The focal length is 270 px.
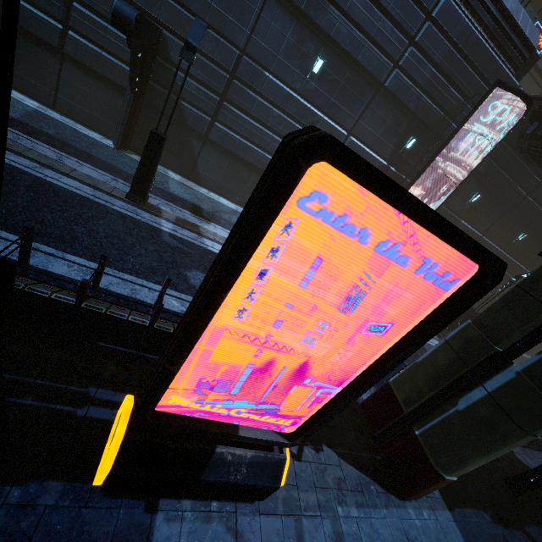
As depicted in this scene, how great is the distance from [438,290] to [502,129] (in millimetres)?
16866

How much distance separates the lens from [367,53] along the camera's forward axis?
11.7 m

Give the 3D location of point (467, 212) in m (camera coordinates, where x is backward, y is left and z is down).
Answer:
(-17.02, -12.36, -3.70)

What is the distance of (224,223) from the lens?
1220 cm

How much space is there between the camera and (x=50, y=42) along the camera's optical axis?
406 inches

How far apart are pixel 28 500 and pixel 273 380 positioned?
4311 mm

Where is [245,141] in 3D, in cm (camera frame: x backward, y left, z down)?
(-1308, 125, -623)

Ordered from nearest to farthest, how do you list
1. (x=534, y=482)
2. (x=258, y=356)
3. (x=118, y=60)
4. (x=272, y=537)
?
1. (x=272, y=537)
2. (x=258, y=356)
3. (x=534, y=482)
4. (x=118, y=60)

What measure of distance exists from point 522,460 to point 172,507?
13096 mm

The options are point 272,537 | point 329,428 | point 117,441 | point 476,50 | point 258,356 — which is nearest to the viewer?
point 117,441

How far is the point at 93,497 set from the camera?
136 inches

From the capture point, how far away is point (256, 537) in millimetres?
4047

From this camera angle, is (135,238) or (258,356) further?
(135,238)

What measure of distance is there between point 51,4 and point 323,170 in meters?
12.4

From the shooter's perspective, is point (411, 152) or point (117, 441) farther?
point (411, 152)

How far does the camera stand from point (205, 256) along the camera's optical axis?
363 inches

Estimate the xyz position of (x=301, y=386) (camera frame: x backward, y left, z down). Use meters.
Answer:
(-6.64, -0.74, 2.83)

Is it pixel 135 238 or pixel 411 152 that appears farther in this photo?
pixel 411 152

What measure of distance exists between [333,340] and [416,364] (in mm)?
3231

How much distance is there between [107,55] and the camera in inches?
423

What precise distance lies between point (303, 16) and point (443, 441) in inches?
586

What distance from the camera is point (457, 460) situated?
5.23 meters

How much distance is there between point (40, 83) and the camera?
36.5 ft
